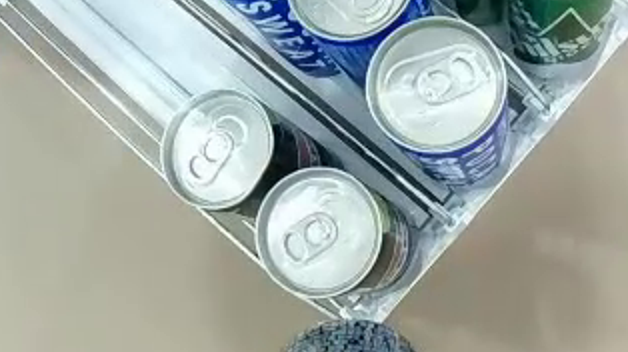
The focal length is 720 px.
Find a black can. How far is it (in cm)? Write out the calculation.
Position in the image: (229, 149)
Edge pixels: (202, 207), (266, 111)
Apparent size = √((266 - 202)² + (207 - 111)²) = 115 px
Real size ≈ 4.9 cm
Distance = focal length · real size / apparent size = 720 · 4.9 / 115 = 30.7 cm
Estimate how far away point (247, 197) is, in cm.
29.2
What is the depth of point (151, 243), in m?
0.439
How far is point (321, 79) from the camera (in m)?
0.407
